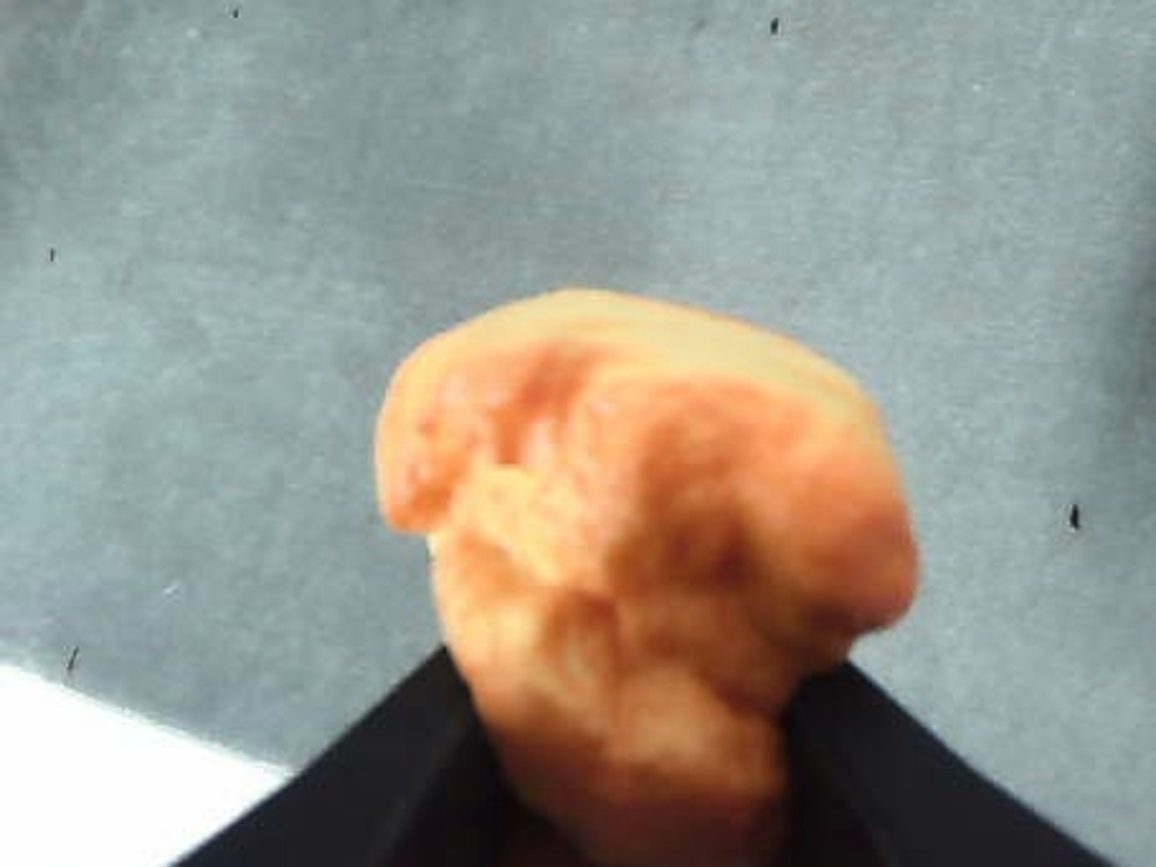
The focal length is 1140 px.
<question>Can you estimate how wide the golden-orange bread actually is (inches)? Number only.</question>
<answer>1.5</answer>
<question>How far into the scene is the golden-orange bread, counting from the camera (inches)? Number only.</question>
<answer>3.4</answer>
